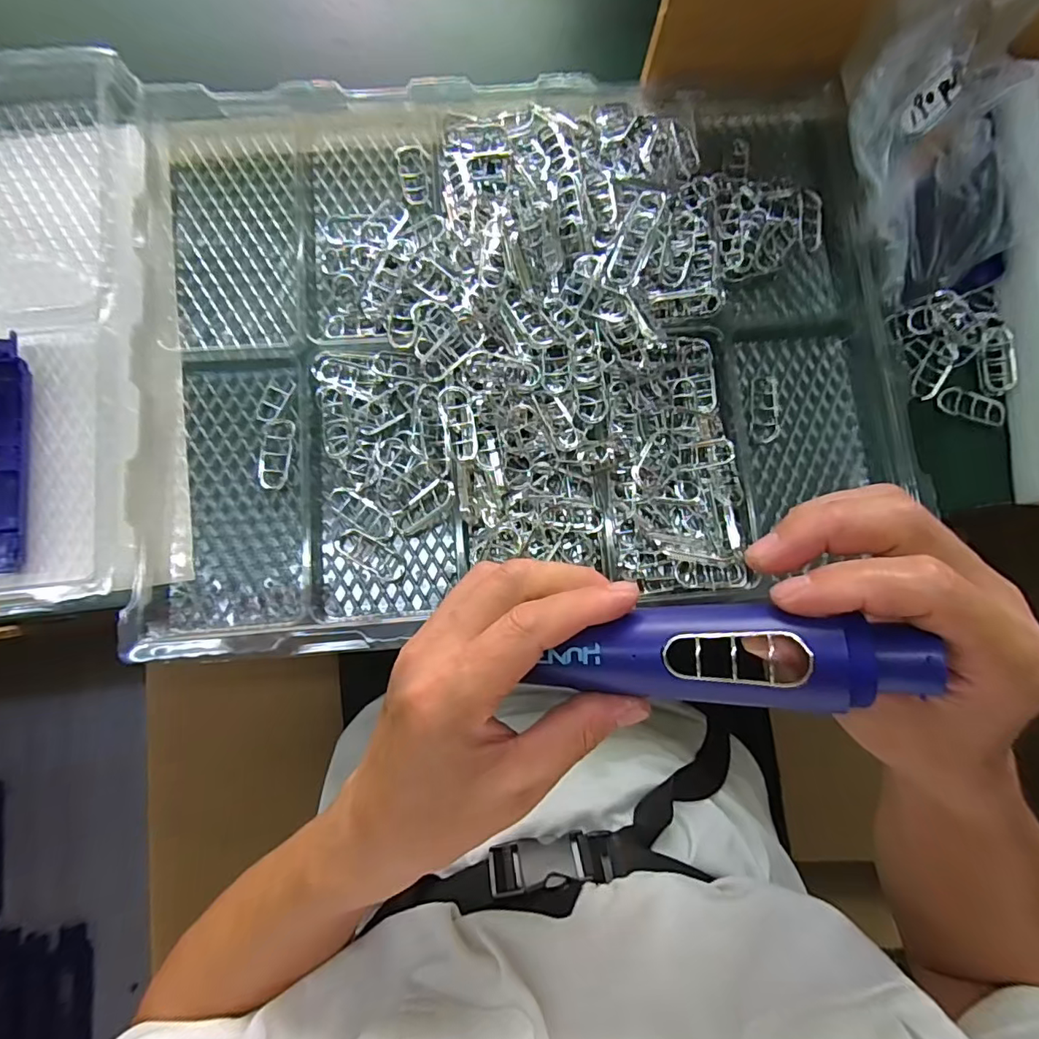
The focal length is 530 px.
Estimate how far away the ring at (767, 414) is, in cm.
40.5
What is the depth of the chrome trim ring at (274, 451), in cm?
38.4
